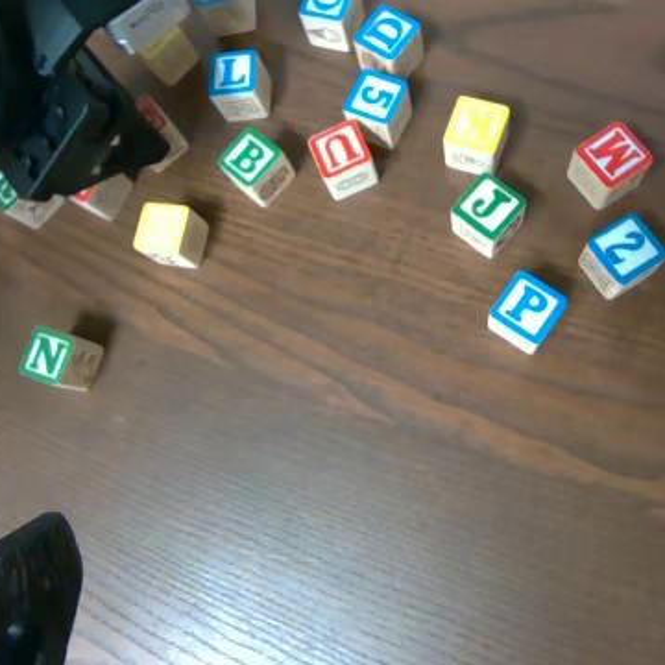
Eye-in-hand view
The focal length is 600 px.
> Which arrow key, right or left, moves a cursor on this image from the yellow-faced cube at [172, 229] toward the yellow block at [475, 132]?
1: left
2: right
2
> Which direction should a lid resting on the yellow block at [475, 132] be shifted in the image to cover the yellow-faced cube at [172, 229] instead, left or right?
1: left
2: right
1
